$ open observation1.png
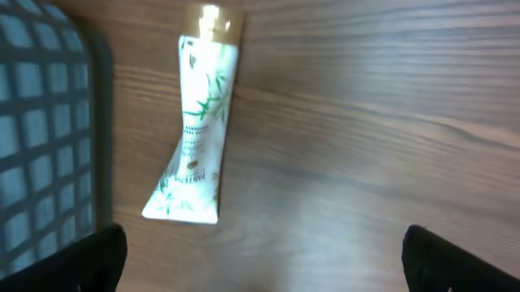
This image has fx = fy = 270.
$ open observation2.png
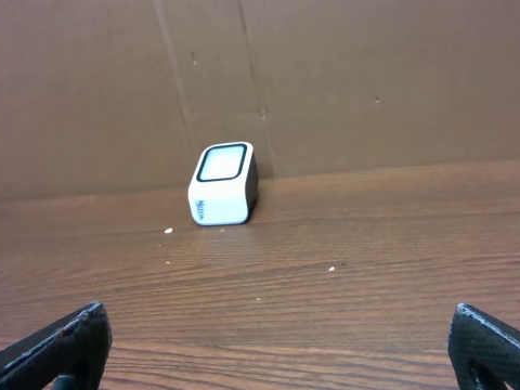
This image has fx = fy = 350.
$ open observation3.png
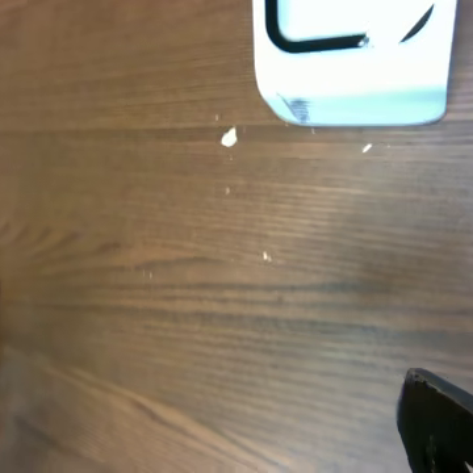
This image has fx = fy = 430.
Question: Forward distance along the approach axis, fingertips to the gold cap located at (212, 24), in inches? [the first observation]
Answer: 5.6 in

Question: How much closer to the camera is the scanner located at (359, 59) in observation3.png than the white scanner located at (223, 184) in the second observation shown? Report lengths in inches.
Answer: 12.4 in

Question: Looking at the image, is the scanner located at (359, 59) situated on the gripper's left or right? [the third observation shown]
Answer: Right

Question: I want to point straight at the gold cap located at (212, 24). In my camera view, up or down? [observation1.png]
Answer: Up

